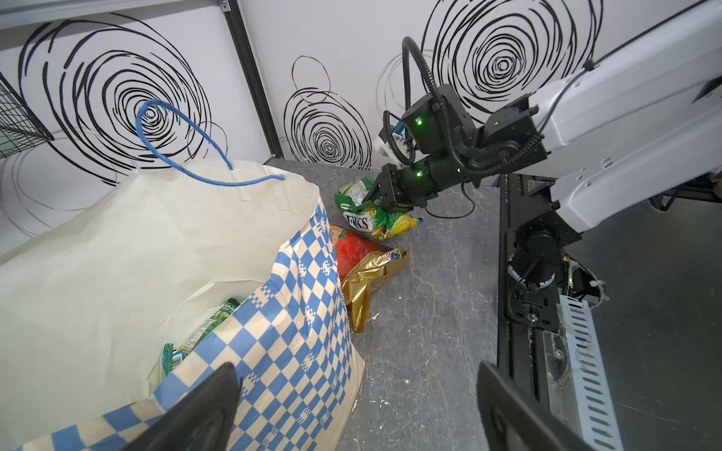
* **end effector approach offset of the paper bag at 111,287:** 181 millimetres
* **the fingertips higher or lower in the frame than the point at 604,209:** lower
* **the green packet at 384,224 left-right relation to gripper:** right
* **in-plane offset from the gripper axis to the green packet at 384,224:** 55 millimetres to the right, 120 millimetres down
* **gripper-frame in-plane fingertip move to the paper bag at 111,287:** 291 millimetres to the left, 103 millimetres down
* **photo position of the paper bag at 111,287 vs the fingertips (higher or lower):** higher
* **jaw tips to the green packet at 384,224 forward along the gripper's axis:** 373 millimetres
